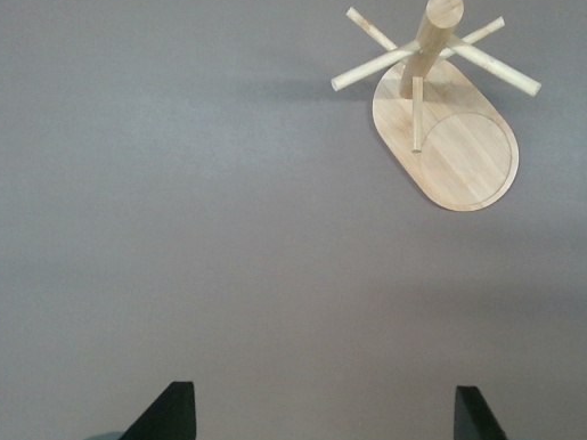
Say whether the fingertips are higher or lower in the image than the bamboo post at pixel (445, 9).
Lower.
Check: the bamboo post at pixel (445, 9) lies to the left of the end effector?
No.
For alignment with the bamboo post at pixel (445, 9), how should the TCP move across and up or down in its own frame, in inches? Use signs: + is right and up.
(2.8, 8.1)
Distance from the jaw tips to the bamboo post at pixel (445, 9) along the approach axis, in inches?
5.8
